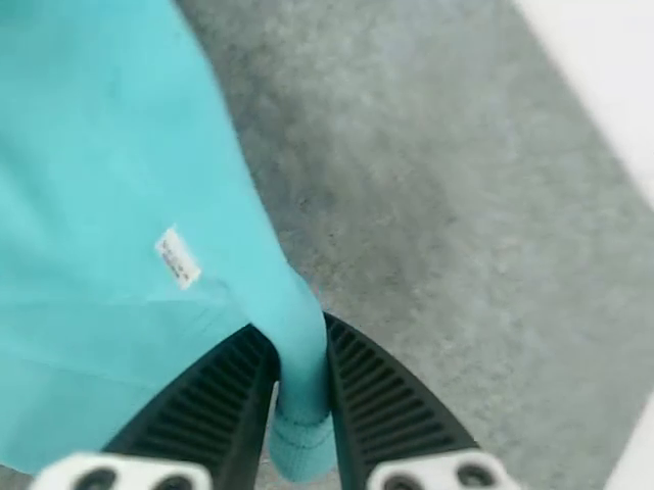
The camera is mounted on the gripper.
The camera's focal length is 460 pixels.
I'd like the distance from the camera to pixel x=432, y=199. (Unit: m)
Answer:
0.313m
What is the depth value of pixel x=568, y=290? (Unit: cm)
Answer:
38.4cm
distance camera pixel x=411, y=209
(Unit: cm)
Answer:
30.6cm
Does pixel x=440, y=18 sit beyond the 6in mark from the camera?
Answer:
yes
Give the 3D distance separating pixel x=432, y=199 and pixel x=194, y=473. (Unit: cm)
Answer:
26.5cm
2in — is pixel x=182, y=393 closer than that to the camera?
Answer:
no
